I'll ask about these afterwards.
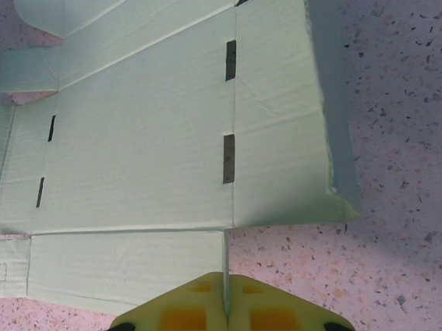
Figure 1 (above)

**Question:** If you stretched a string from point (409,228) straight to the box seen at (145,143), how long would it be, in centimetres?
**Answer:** 13.3

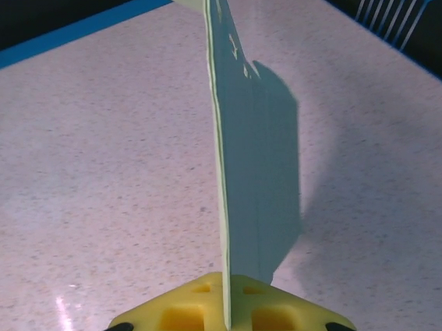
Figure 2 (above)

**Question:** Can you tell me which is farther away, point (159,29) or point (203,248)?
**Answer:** point (159,29)

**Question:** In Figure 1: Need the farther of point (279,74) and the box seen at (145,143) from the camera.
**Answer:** box seen at (145,143)

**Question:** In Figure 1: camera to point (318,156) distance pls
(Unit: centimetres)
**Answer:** 10.2

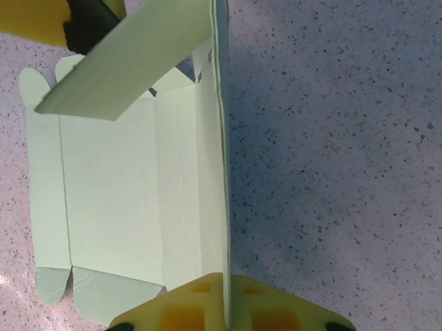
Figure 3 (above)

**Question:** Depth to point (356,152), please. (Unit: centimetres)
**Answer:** 22.2

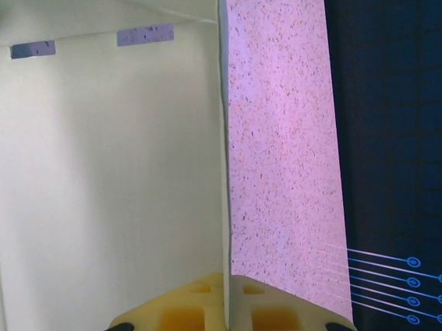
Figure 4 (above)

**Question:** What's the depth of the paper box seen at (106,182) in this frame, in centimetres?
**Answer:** 16.6

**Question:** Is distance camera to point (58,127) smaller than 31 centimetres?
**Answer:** Yes

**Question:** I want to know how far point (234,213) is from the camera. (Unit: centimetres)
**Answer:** 24.8

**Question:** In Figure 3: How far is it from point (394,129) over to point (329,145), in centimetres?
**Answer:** 4.5

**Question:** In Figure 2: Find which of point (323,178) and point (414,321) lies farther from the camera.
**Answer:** point (323,178)

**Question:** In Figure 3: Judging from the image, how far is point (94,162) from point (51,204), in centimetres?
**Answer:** 6.1

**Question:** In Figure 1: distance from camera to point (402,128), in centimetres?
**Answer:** 14.3

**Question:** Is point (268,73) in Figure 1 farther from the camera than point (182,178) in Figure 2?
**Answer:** No

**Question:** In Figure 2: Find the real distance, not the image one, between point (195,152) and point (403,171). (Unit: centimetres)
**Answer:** 28.2

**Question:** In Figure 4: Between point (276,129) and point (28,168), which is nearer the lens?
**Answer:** point (28,168)

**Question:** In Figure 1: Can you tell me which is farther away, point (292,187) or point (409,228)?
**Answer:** point (409,228)

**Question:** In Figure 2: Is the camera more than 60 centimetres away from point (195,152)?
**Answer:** No

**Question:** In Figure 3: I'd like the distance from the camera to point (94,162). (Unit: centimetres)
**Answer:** 25.6

